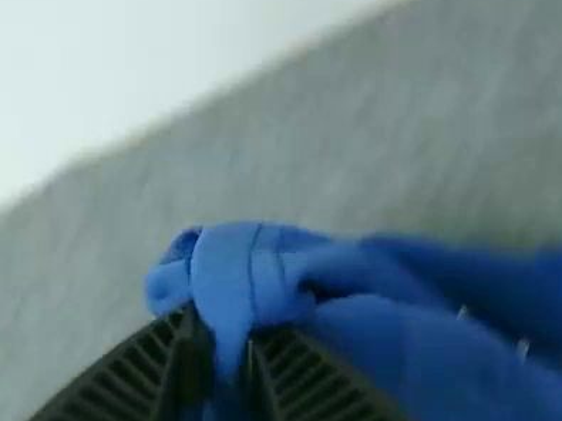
The 3D distance between the spot at pixel x=409, y=115 and the spot at pixel x=252, y=208 comes to 0.127 metres.
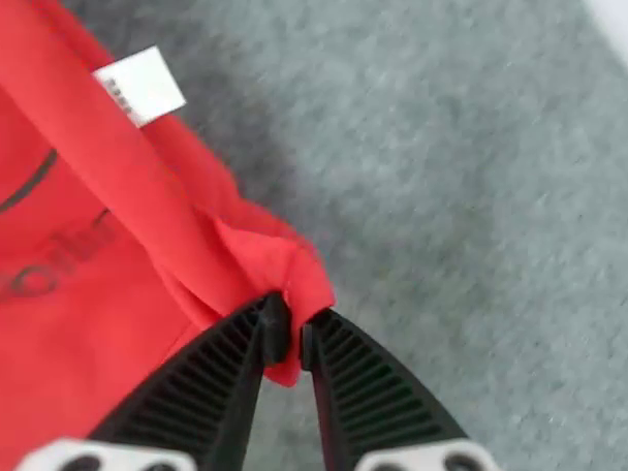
The 3D distance between the spot at pixel x=436, y=159 and the spot at pixel x=292, y=24 comes to 0.089 metres.
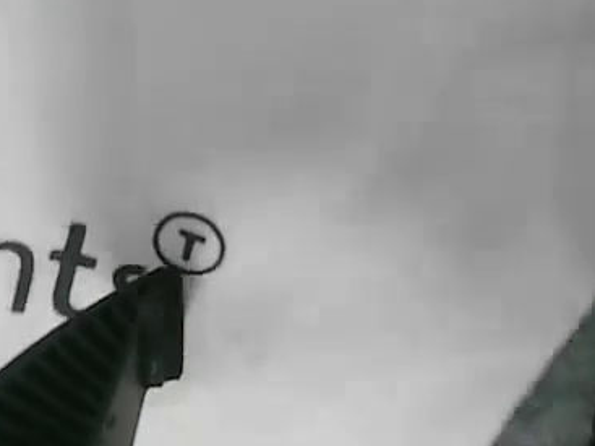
The 3D distance between the spot at pixel x=180, y=2 and the white shirt at x=346, y=28 comes to 0.029 metres.
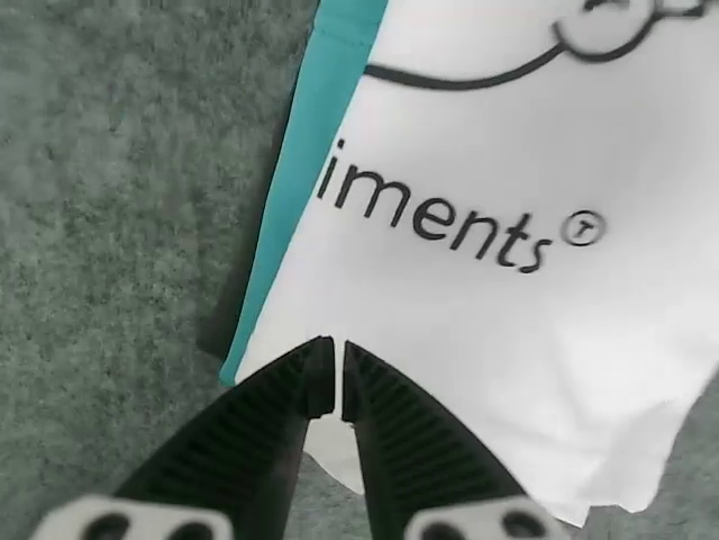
The 3D distance between the white shirt at x=507, y=336 and the spot at pixel x=625, y=185 comes to 0.074 metres.
